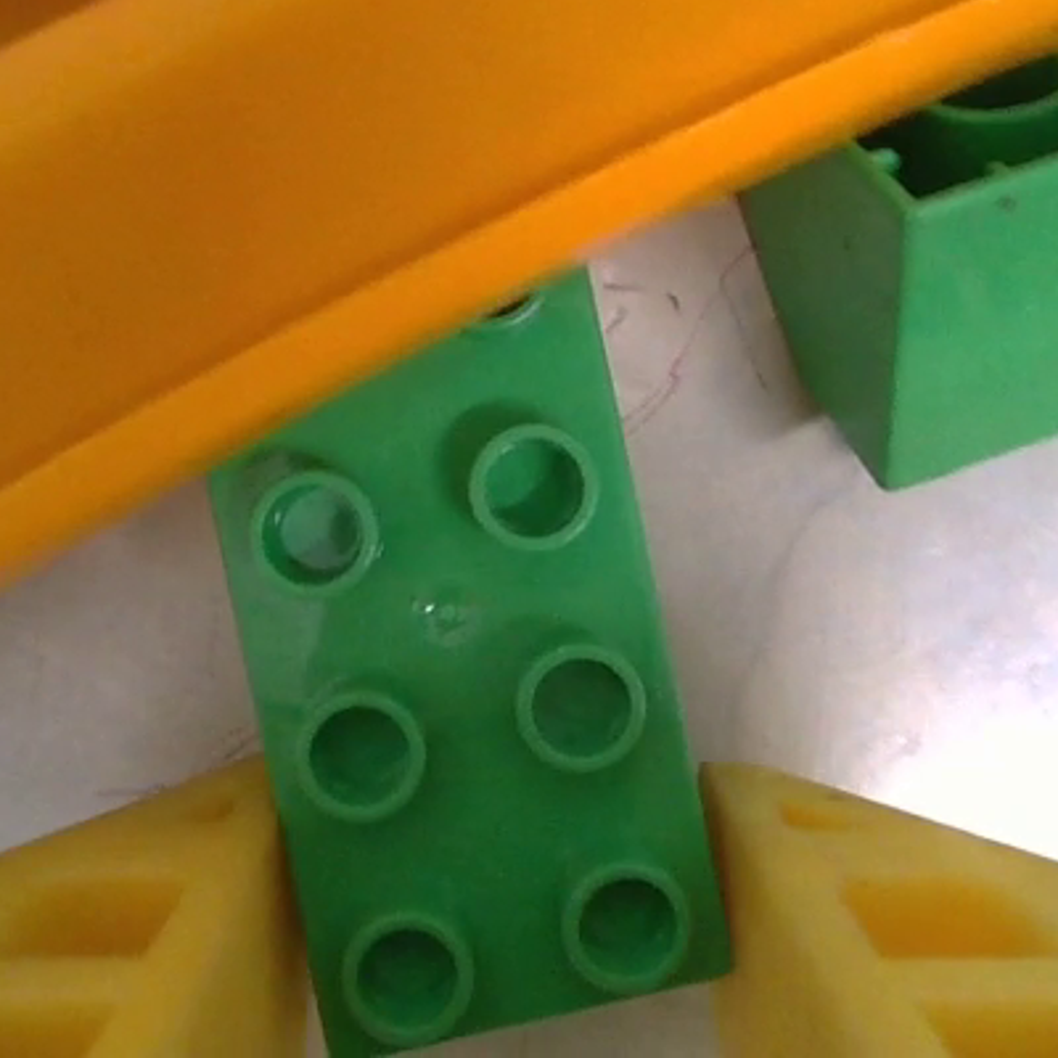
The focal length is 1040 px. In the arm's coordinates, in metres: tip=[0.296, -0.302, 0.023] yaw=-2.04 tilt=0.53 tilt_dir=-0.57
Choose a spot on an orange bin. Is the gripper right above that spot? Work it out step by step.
Orange bin: at (337, 136)
Spot straight below the gripper: (512, 819)
Offset right in the image: about -0.012 m
Offset up in the image: about 0.049 m
Image right, in the arm's axes = (cos(yaw), sin(yaw)) = (cos(-2.04), sin(-2.04)) = (-0.452, -0.892)
Image up, in the arm's axes = (-sin(yaw), cos(yaw)) = (0.892, -0.452)
Move = offset right * image right + offset up * image up = -0.012 * (-0.452, -0.892) + 0.049 * (0.892, -0.452) = (0.049, -0.011) m
Target = tip + move = (0.296, -0.302) + (0.049, -0.011) = (0.345, -0.313) m
Distance to move = sqrt(0.049^2 + (-0.011)^2) = 0.050 m
Lined up (within 0.02 m)? 0.050 >= 0.02, so no
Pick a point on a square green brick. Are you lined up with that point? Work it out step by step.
Square green brick: at (1022, 239)
Spot straight below the gripper: (512, 819)
Offset right in the image: about 0.034 m
Offset up in the image: about 0.045 m
Image right, in the arm's axes = (cos(yaw), sin(yaw)) = (cos(-2.04), sin(-2.04)) = (-0.452, -0.892)
Image up, in the arm's axes = (-sin(yaw), cos(yaw)) = (0.892, -0.452)
Move = offset right * image right + offset up * image up = 0.034 * (-0.452, -0.892) + 0.045 * (0.892, -0.452) = (0.025, -0.051) m
Target = tip + move = (0.296, -0.302) + (0.025, -0.051) = (0.321, -0.353) m
Distance to move = sqrt(0.025^2 + (-0.051)^2) = 0.057 m
Lined up (within 0.02 m)? 0.057 >= 0.02, so no
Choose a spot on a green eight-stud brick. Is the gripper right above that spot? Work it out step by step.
Green eight-stud brick: at (469, 691)
Spot straight below the gripper: (512, 819)
Offset right in the image: about -0.004 m
Offset up in the image: about 0.014 m
Image right, in the arm's axes = (cos(yaw), sin(yaw)) = (cos(-2.04), sin(-2.04)) = (-0.452, -0.892)
Image up, in the arm's axes = (-sin(yaw), cos(yaw)) = (0.892, -0.452)
Move = offset right * image right + offset up * image up = -0.004 * (-0.452, -0.892) + 0.014 * (0.892, -0.452) = (0.014, -0.003) m
Target = tip + move = (0.296, -0.302) + (0.014, -0.003) = (0.310, -0.305) m
Distance to move = sqrt(0.014^2 + (-0.003)^2) = 0.014 m
Lined up (within 0.02 m)? 0.014 < 0.02, so yes
